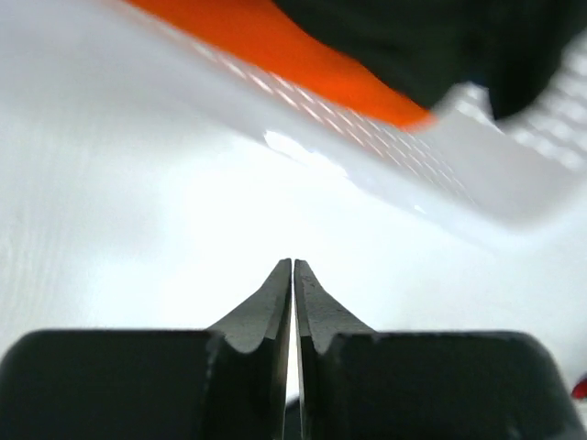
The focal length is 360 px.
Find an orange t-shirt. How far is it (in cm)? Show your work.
Location: (251, 29)
Edge pixels: (271, 72), (294, 24)
Size in the image = sqrt((294 - 271)**2 + (72 - 24)**2) = 53 px
Real size ~ 2.7 cm
Depth = focal length * real size / size in the image = 360 * 2.7 / 53 = 18.3 cm
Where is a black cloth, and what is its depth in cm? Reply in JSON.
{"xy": [423, 46], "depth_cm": 20.7}
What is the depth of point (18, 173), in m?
0.199
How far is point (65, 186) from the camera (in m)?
0.210
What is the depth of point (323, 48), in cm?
19.9
